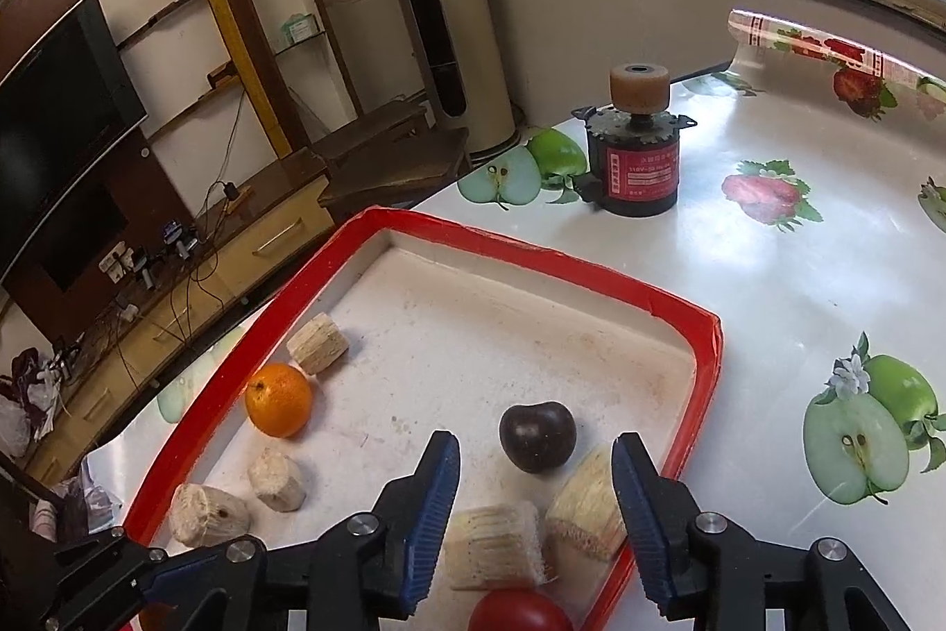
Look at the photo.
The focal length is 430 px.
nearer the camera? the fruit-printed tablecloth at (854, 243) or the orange The orange.
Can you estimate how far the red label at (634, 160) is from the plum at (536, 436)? Approx. 16.5 cm.
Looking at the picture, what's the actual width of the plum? Approx. 2.8 cm.
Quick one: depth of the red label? Approx. 22.5 cm.
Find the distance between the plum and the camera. Approx. 14.9 cm.
